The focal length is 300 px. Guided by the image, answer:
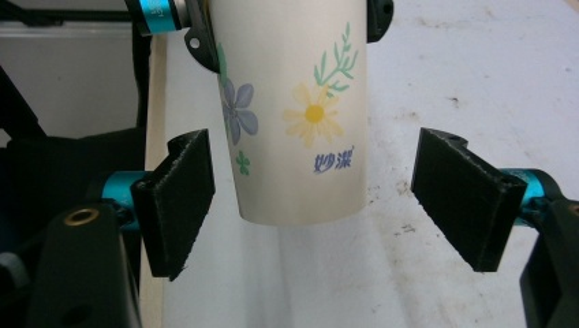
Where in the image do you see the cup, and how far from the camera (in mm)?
(294, 116), 85 mm

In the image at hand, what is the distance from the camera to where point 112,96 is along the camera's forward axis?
1.012 metres

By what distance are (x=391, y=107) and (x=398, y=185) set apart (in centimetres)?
7.9

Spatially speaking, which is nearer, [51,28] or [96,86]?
[96,86]

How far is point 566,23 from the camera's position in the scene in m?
0.364

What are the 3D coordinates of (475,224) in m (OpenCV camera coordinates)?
(0.046, 0.015, 0.073)

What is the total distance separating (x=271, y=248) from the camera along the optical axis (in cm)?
19.1

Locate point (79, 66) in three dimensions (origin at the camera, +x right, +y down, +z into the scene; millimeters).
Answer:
(-761, -353, 1070)

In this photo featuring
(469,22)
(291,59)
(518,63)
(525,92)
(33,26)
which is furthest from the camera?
(33,26)

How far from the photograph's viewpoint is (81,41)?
1133 millimetres

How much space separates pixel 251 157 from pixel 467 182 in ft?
0.194

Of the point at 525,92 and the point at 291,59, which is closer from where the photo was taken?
the point at 291,59

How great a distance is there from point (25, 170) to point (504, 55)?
0.515 meters

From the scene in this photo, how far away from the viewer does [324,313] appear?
174 mm

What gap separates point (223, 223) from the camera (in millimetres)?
197

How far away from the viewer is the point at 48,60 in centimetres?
107.1

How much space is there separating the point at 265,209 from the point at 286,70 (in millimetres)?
43

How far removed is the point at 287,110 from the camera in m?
0.085
